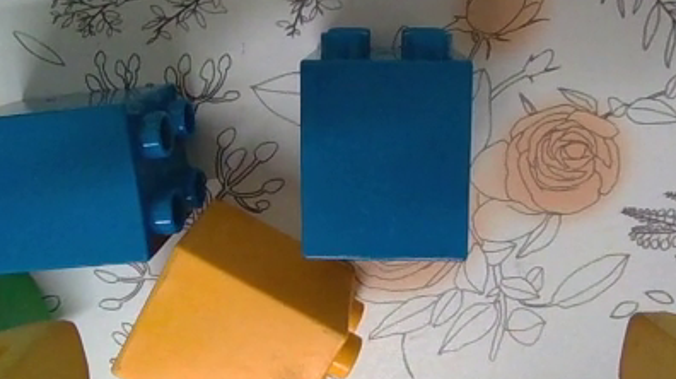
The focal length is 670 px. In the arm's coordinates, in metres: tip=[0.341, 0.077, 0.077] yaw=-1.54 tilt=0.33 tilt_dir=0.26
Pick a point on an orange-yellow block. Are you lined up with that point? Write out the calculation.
Orange-yellow block: at (248, 345)
Going straight down, the gripper lands at: (366, 263)
Error right in the image ≈ -0.024 m
Error up in the image ≈ -0.017 m
Image right, in the arm's axes = (cos(yaw), sin(yaw)) = (cos(-1.54), sin(-1.54)) = (0.031, -1.000)
Image up, in the arm's axes = (-sin(yaw), cos(yaw)) = (1.000, 0.031)
Move = error right · image right + error up · image up = -0.024 · (0.031, -1.000) + (-0.017) · (1.000, 0.031) = (-0.018, 0.023) m
Target = tip + move = (0.341, 0.077) + (-0.018, 0.023) = (0.323, 0.100) m
Length of the move = √((-0.018)² + 0.023²) = 0.029 m
Lined up (within 0.02 m)? 0.029 ≥ 0.02, so no
